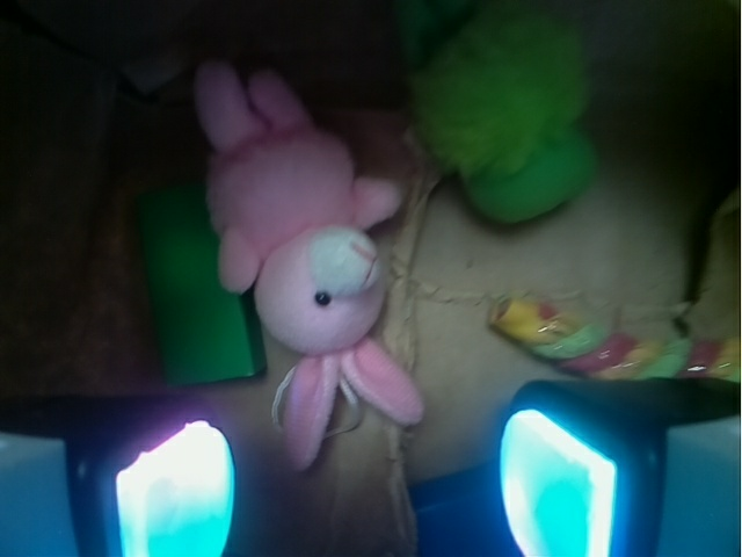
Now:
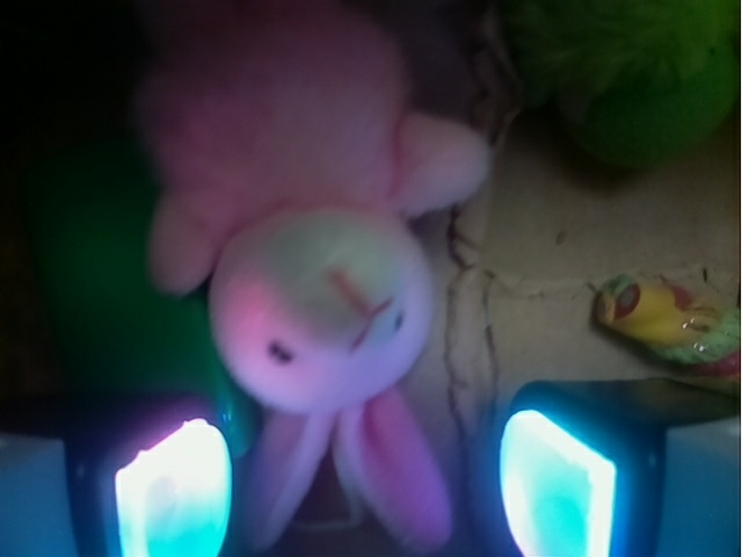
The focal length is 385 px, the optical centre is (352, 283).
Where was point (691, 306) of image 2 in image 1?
[553, 317]
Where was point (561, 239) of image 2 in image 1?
[469, 265]
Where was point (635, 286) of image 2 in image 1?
[514, 299]
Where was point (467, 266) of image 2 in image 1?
[398, 276]
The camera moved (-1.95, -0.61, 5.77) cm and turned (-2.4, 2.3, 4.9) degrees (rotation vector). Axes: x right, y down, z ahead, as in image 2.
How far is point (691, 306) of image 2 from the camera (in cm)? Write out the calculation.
Same point in image 1: (553, 317)
Lens distortion: too large to triangulate
Estimated depth ≈ 10.2 cm
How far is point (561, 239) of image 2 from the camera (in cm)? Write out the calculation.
Same point in image 1: (469, 265)
Lens distortion: small
Corrected for the turn = (469, 265) rotated by (2.4, -2.3, -4.9) degrees = (450, 240)
Parallax in x = 450 − 561 = -111 px
Pixels from centre = 450 − 352 = 98 px
Depth = (focal length × move right − pixels from centre × move ahead) ÷ parallax = (385 × (-1.95) − 98 × 5.77) ÷ (-111) = (-750.75 − 565.46) ÷ (-111) = -1316.21 ÷ (-111) = 11.9 cm
